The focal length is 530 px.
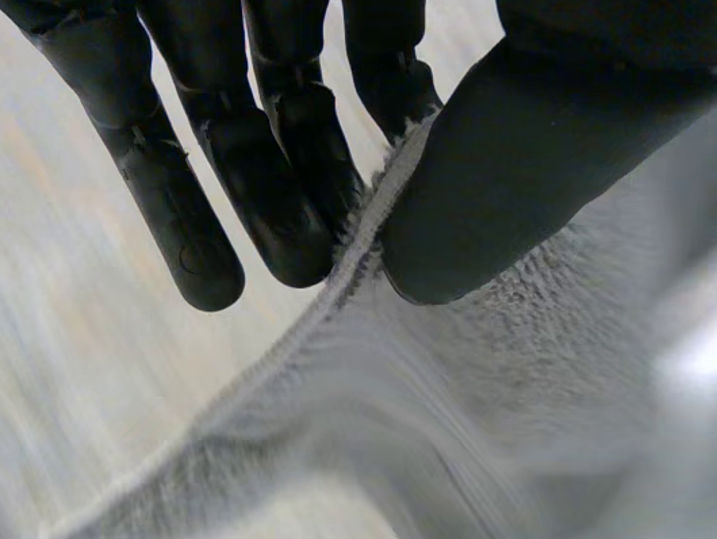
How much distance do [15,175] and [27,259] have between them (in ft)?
0.30

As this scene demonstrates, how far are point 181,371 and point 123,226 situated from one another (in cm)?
16.9

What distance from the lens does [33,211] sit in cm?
57.0

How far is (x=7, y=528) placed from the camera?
52.9 cm

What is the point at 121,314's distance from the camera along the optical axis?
0.57 m

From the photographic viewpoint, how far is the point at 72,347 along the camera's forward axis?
0.56 meters

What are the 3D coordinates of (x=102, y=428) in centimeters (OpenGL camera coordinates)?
(-27.0, -16.8, -55.0)

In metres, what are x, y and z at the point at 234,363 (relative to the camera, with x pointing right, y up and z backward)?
(-0.134, -0.102, -0.572)

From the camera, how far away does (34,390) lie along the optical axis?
1.801 ft

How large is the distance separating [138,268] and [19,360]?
154mm

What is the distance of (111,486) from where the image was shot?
0.54 metres

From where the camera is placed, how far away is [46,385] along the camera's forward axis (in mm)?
551

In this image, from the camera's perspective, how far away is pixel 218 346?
573 millimetres

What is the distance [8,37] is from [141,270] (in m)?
0.29

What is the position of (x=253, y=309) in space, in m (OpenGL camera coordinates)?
(-0.115, -0.044, -0.582)

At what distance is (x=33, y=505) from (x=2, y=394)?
0.12 m

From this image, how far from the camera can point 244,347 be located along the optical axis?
576 mm

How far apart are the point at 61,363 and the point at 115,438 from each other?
97 millimetres
